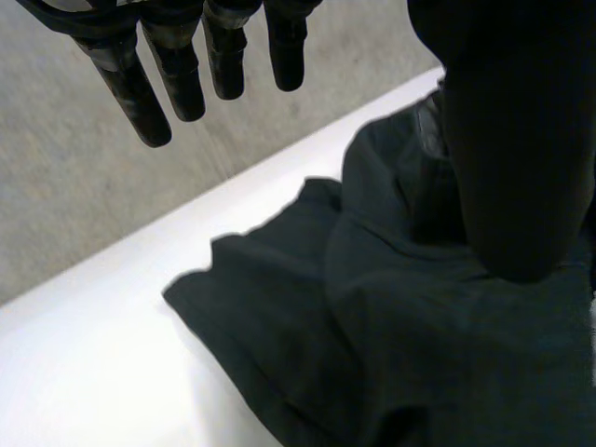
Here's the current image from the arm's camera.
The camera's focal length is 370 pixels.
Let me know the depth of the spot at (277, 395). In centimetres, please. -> 25.0 centimetres.
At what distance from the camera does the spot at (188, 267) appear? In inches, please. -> 18.4 inches.
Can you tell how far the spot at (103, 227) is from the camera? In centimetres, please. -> 69.0 centimetres.
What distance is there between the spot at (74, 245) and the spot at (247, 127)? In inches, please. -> 16.0 inches.
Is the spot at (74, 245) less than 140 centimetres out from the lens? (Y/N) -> Y.
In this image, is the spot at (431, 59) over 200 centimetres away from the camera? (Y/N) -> N.
